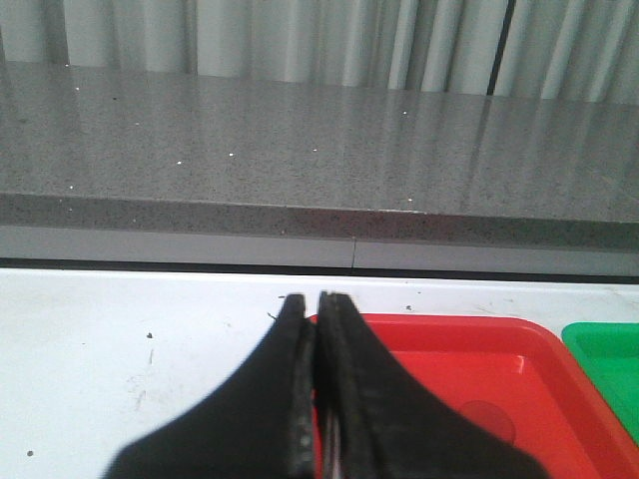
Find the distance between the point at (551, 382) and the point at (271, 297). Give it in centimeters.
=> ~29.7cm
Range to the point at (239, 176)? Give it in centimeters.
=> ~62.8cm
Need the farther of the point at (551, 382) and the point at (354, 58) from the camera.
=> The point at (354, 58)
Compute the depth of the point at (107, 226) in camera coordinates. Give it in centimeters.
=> ~56.3cm
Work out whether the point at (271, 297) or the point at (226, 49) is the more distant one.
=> The point at (226, 49)
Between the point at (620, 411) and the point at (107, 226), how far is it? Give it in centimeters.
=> ~53.7cm
